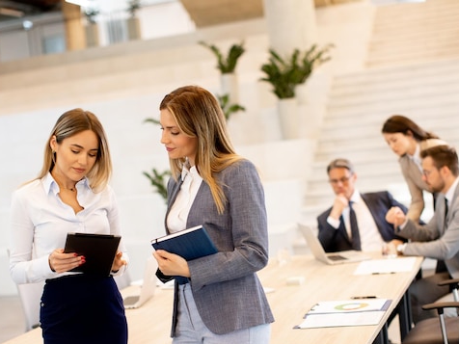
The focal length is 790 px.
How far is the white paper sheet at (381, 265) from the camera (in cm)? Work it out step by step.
Opposite edges: (356, 268), (414, 264)
Physical size ~ 34.8 cm
Apparent size = sqrt((414 - 356)**2 + (268 - 264)**2) = 58 px
Depth = focal length * physical size / apparent size = 790 * 34.8 / 58 = 474.0 cm
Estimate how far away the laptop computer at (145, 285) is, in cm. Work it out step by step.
Opposite edges: (155, 260), (126, 309)
Physical size ~ 30.4 cm
Apparent size = sqrt((155 - 126)**2 + (309 - 260)**2) = 57 px
Depth = focal length * physical size / apparent size = 790 * 30.4 / 57 = 421.3 cm
